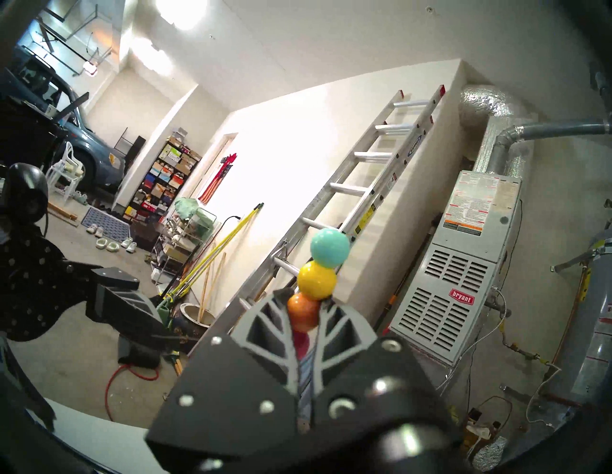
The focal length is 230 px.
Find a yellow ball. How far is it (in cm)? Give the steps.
Location: (316, 279)
Opposite edges: (298, 273), (333, 289)
Size in the image = √((333 - 298)² + (289 - 273)²) = 38 px
Actual size ≈ 1.7 cm
Distance = focal length × actual size / size in the image = 230 × 1.7 / 38 = 10.3 cm
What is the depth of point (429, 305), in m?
1.09
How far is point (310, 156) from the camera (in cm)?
228.6
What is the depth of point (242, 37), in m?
2.72
